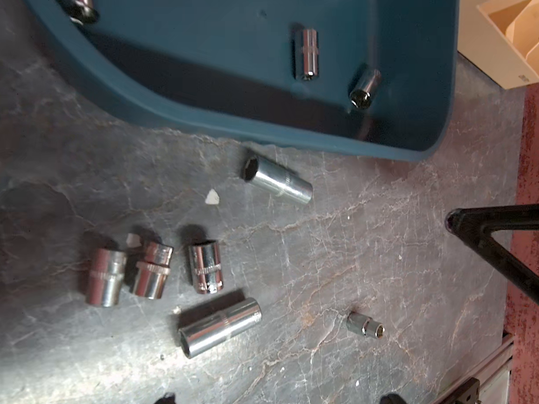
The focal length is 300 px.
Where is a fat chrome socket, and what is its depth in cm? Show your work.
Position in the image: (206, 264)
Opposite edges: (203, 242), (209, 294)
Span in the image = sqrt((209 - 203)^2 + (294 - 242)^2) = 52 px
Real span: about 2.6 cm
Distance from the camera = focal length * real span / span in the image = 300 * 2.6 / 52 = 15.0 cm
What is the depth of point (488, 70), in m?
0.39
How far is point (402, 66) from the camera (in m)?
0.23
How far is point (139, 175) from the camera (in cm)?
15.0
